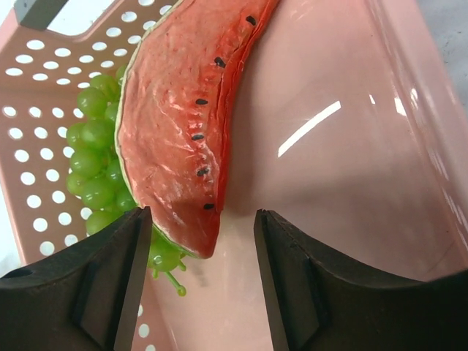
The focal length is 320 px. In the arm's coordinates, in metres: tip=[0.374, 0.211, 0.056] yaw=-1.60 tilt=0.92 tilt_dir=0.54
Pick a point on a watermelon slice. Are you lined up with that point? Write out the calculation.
Watermelon slice: at (182, 73)
Spot straight below the gripper: (219, 208)
Error right in the image ≈ -0.021 m
Error up in the image ≈ 0.067 m
Image right, in the arm's axes = (cos(yaw), sin(yaw)) = (cos(-1.60), sin(-1.60)) = (-0.029, -1.000)
Image up, in the arm's axes = (-sin(yaw), cos(yaw)) = (1.000, -0.029)
Move = error right × image right + error up × image up = -0.021 × (-0.029, -1.000) + 0.067 × (1.000, -0.029) = (0.068, 0.019) m
Target = tip + move = (0.374, 0.211) + (0.068, 0.019) = (0.442, 0.230) m
Length of the move = √(0.068² + 0.019²) = 0.071 m
Lined up (within 0.02 m)? 0.071 ≥ 0.02, so no
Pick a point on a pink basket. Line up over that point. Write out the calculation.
Pink basket: at (358, 159)
Spot straight below the gripper: (219, 208)
Error right in the image ≈ 0.058 m
Error up in the image ≈ 0.026 m
Image right, in the arm's axes = (cos(yaw), sin(yaw)) = (cos(-1.60), sin(-1.60)) = (-0.029, -1.000)
Image up, in the arm's axes = (-sin(yaw), cos(yaw)) = (1.000, -0.029)
Move = error right × image right + error up × image up = 0.058 × (-0.029, -1.000) + 0.026 × (1.000, -0.029) = (0.024, -0.059) m
Target = tip + move = (0.374, 0.211) + (0.024, -0.059) = (0.398, 0.152) m
Length of the move = √(0.024² + (-0.059)²) = 0.064 m
Already lined up (within 0.02 m)? 0.064 ≥ 0.02, so no
